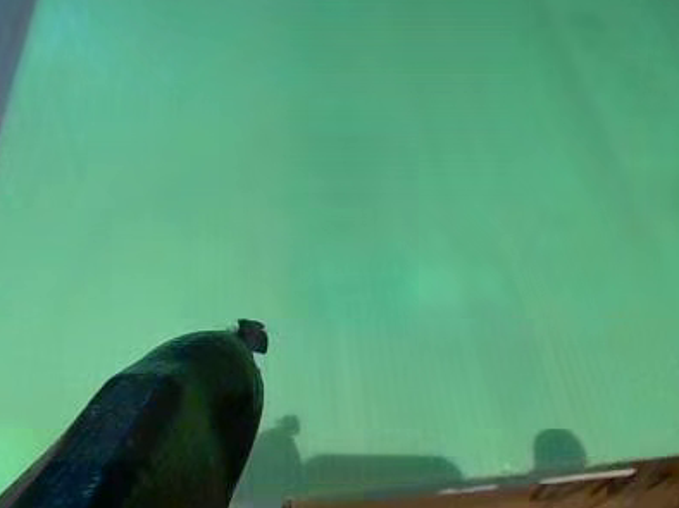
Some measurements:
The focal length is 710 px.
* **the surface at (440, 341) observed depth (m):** 0.218
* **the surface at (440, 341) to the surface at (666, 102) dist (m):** 0.171
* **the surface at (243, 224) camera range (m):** 0.244
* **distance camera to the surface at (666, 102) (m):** 0.301
